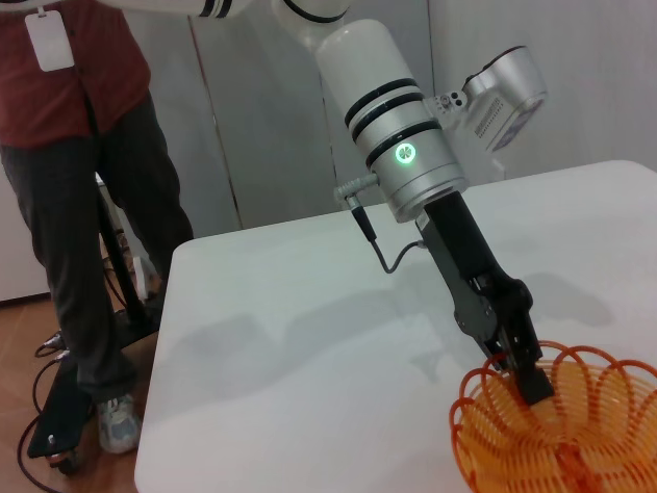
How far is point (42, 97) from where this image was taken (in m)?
1.263

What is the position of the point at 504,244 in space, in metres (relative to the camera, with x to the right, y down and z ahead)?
(0.193, -0.002, 0.691)

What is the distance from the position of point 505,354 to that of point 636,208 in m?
0.412

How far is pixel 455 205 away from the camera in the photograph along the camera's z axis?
1.385 ft

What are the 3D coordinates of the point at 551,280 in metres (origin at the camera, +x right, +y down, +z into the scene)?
(0.218, 0.033, 0.617)

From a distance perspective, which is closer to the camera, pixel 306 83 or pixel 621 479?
pixel 621 479

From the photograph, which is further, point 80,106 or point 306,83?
point 306,83

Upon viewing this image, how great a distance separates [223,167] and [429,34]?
2.668 feet

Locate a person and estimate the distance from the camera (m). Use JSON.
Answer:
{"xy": [90, 152], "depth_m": 1.389}

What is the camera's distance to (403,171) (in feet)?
1.387

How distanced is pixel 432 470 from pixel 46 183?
3.839ft

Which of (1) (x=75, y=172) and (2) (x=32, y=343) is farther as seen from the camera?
(2) (x=32, y=343)

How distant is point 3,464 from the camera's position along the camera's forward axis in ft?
5.680

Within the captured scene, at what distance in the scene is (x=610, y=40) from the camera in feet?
3.594

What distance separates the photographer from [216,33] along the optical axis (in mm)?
1980

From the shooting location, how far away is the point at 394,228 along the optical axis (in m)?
0.758

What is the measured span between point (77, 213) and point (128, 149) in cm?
20.7

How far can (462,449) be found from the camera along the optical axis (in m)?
0.395
